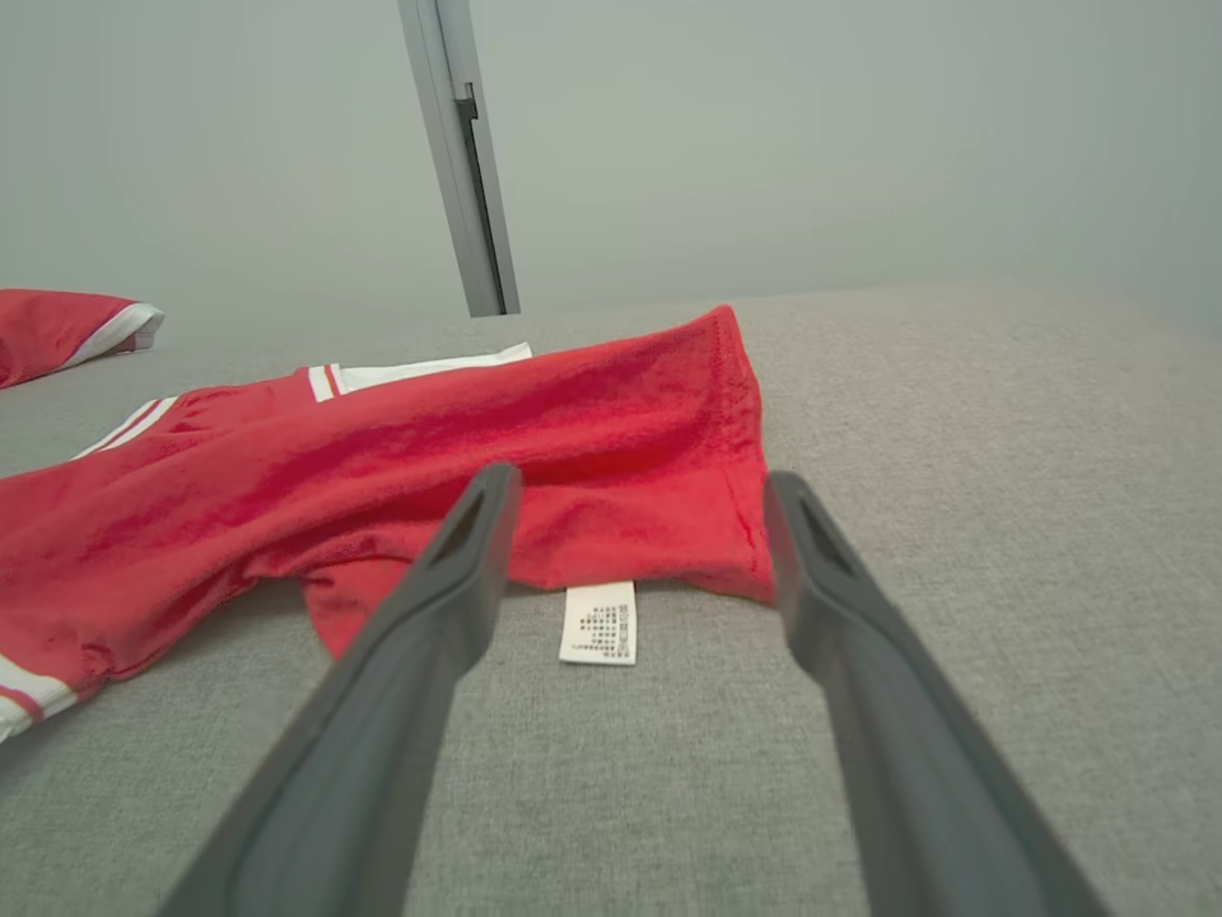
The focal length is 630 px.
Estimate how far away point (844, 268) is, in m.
0.748
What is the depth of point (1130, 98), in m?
0.642
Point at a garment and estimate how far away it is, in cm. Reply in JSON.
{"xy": [29, 590], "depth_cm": 22.1}
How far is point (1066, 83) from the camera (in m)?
0.636
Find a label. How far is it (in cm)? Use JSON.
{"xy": [601, 606], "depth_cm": 21.8}
